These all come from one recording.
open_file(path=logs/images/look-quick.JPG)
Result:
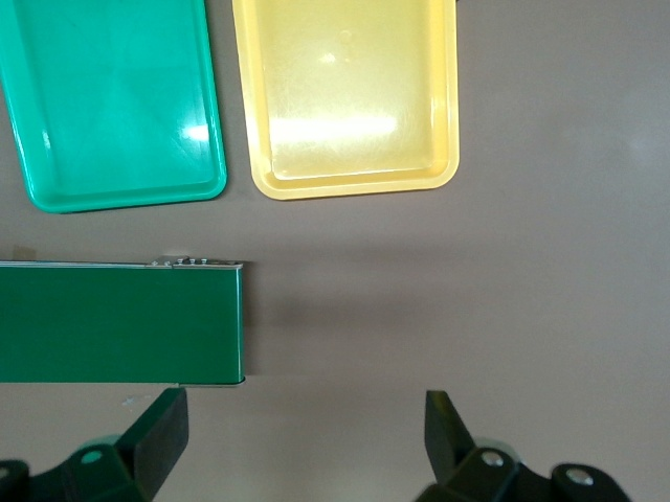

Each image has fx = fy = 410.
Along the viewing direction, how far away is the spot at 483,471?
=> 9.9 centimeters
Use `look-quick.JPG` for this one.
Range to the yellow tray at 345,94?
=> 51.9 centimeters
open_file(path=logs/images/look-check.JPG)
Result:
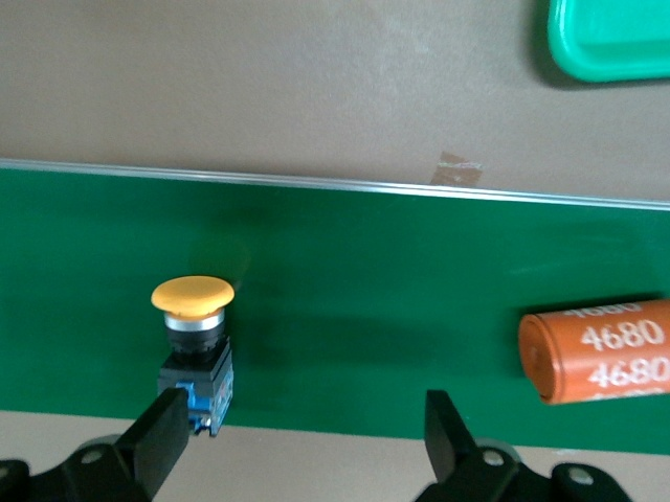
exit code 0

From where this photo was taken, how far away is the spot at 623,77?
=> 22.0 centimeters
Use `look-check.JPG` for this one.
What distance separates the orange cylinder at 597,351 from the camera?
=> 19.1 centimeters
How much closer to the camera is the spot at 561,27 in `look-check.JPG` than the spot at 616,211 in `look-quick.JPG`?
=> 35.0 centimeters
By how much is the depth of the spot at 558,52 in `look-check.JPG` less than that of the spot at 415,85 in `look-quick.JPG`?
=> 30.3 centimeters
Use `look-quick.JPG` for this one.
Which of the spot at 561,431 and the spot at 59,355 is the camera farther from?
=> the spot at 561,431
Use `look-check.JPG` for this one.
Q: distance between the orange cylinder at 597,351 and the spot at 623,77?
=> 15.0 centimeters
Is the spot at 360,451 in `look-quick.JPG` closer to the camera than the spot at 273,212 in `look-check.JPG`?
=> no
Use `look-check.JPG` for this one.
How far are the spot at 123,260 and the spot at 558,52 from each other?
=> 25.8 centimeters
